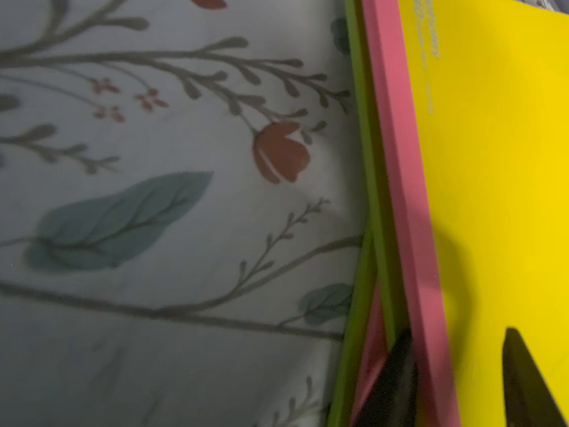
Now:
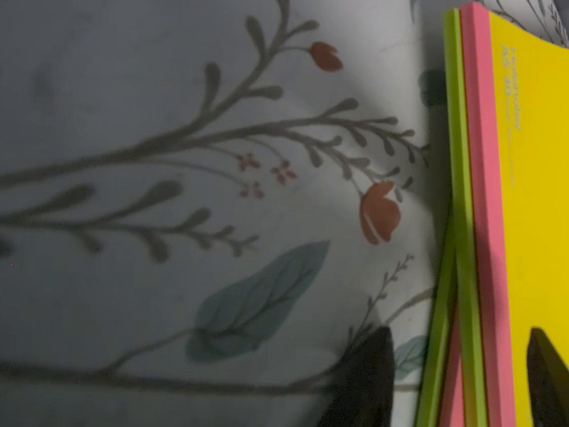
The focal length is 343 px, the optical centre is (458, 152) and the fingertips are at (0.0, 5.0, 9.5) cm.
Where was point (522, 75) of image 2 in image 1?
[439, 4]
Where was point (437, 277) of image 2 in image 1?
[364, 226]
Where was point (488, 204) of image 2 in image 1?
[396, 123]
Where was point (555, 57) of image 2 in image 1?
out of view
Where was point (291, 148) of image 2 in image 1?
[160, 77]
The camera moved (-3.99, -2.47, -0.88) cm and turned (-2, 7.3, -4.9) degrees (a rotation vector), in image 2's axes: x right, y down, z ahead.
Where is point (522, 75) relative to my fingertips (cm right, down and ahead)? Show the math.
Same point in image 1: (439, 4)
Lens distortion: small
Without the rotation = (439, 4) rotated by (2, -7.3, 4.9) degrees = (408, -16)
Shift in x = 408 − 522 = -114 px
Pixels from centre = 408 − 458 = -50 px
Depth = (focal length × move right − pixels from centre × move ahead) / shift = (343 × (-3.99) − (-50) × (-0.88)) / (-114) = (-1368.57 − 44) / (-114) = -1412.57 / (-114) = 12.4 cm
Right of the camera ≈ 2.3 cm
Down from the camera ≈ -2.6 cm
Offset = (right, down, depth) − fingertips = (2.3, -2.6, 12.4) − (0.0, 5.0, 9.5) = (2.3, -7.6, 2.9) cm
Between the fingers? no
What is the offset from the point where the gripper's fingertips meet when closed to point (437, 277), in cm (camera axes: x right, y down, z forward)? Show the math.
Same point in image 1: (364, 226)
Lens distortion: small
Without the rotation = (364, 226) rotated by (2, -7.3, 4.9) degrees = (310, 206)
Shift in x = 310 − 437 = -127 px
Pixels from centre = 310 − 458 = -148 px
Depth = (focal length × move right − pixels from centre × move ahead) / shift = (343 × (-3.99) − (-148) × (-0.88)) / (-127) = (-1368.57 − 130.24) / (-127) = -1498.81 / (-127) = 11.8 cm
Right of the camera ≈ -0.7 cm
Down from the camera ≈ 4.0 cm
Offset = (right, down, depth) − fingertips = (-0.7, 4.0, 11.8) − (0.0, 5.0, 9.5) = (-0.7, -1.0, 2.3) cm
Between the fingers? no
